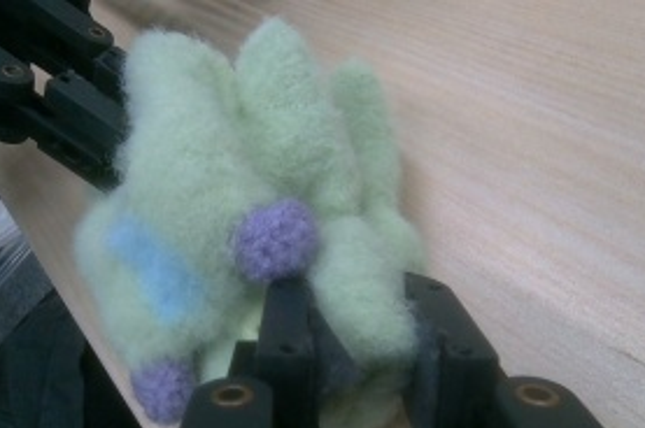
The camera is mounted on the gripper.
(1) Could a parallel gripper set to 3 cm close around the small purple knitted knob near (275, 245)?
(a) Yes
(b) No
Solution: (a) Yes
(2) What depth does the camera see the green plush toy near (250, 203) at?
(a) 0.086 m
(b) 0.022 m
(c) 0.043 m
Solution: (a) 0.086 m
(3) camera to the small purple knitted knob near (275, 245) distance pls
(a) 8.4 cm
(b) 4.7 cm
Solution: (a) 8.4 cm
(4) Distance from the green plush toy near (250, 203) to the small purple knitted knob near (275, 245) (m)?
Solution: 0.009 m
